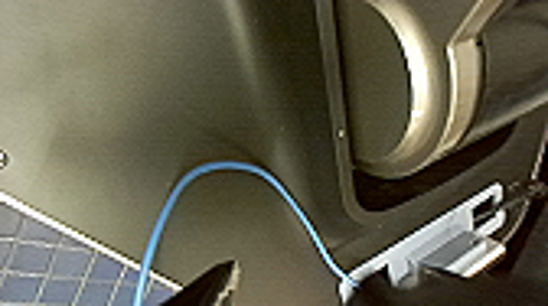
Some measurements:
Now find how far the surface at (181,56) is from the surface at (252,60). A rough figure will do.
0.04 m.
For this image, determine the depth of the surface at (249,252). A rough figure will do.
0.20 m.
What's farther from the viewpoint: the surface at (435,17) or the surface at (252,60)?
The surface at (252,60).
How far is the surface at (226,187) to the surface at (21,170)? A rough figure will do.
0.11 m.
